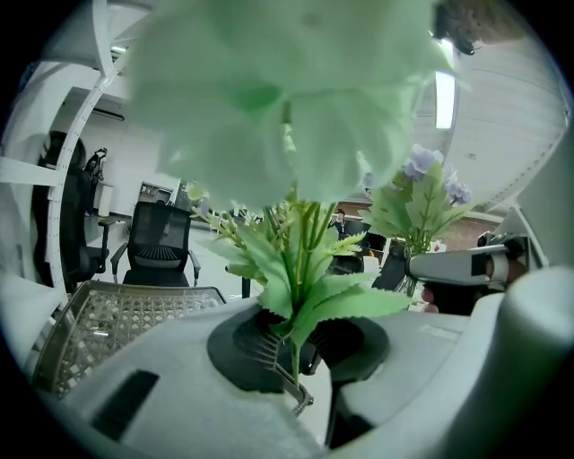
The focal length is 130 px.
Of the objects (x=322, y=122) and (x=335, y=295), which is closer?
(x=322, y=122)

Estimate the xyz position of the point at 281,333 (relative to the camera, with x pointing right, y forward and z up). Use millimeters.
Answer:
(-7, 87, -78)

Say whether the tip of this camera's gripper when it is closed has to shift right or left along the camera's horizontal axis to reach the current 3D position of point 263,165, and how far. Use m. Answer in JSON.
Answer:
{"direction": "left", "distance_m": 0.020}

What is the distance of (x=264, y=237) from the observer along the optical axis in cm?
9.4

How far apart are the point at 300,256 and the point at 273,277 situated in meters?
0.024

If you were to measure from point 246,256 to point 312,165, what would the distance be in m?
0.079

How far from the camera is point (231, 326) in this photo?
0.207ft

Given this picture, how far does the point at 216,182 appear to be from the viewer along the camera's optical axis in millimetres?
60

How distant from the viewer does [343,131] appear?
5.1 cm

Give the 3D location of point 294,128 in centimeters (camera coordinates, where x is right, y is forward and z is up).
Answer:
(0.2, 5.1, 4.4)

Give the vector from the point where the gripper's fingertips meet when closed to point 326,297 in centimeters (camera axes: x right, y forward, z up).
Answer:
(1.5, -3.0, 1.0)

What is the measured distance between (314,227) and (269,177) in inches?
1.75

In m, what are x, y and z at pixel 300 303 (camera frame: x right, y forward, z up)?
(0.008, 0.096, -0.057)

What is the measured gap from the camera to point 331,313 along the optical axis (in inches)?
2.74

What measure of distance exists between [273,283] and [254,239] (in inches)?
1.30

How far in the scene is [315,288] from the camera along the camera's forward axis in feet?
0.306

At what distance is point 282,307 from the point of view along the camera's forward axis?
3.38 inches

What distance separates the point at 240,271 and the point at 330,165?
0.094 m

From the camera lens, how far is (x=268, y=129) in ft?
0.167

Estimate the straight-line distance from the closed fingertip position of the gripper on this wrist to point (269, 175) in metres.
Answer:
0.094

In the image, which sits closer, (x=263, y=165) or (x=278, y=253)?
(x=263, y=165)

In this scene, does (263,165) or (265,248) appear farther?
(265,248)

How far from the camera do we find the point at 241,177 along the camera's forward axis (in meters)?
0.060

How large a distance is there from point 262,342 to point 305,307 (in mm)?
39
